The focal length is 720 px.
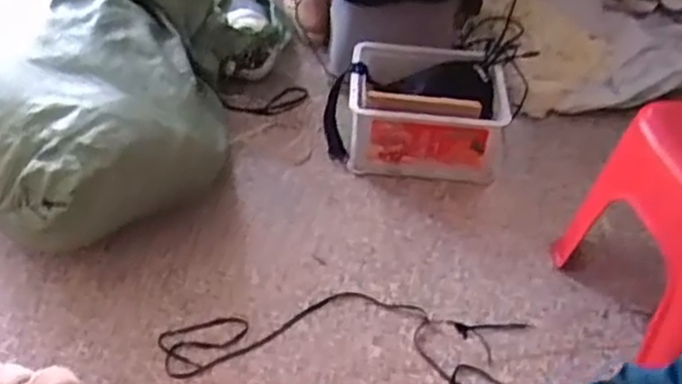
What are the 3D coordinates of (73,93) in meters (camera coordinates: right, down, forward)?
(-0.401, -0.147, 1.076)

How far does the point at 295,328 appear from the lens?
1097 millimetres

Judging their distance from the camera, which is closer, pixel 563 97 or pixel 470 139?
pixel 470 139

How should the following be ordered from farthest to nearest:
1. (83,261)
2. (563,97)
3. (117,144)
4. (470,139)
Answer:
(563,97) > (470,139) > (83,261) > (117,144)

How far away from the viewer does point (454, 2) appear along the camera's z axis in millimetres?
1605

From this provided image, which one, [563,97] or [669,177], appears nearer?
[669,177]

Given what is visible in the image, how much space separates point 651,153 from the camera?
3.485 ft

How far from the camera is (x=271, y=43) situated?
1483 millimetres

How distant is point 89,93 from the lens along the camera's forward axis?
3.557ft

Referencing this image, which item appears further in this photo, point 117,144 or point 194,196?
point 194,196

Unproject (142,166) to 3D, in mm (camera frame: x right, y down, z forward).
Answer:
(-295, -38, 1066)

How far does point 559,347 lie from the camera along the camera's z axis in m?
1.11

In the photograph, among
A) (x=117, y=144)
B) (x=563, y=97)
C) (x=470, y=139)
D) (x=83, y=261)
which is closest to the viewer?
(x=117, y=144)

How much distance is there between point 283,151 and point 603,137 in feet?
2.29

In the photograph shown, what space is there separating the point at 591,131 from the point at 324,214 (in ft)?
2.21

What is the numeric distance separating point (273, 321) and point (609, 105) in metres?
0.95

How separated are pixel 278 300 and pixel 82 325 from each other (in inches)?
11.77

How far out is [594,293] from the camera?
1.19m

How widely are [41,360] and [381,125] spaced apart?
2.219 feet

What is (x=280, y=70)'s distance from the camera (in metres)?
1.53

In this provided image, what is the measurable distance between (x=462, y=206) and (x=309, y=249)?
0.983 ft

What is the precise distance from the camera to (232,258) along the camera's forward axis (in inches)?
46.13

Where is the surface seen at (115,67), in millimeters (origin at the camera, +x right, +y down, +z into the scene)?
(-358, -198, 1140)
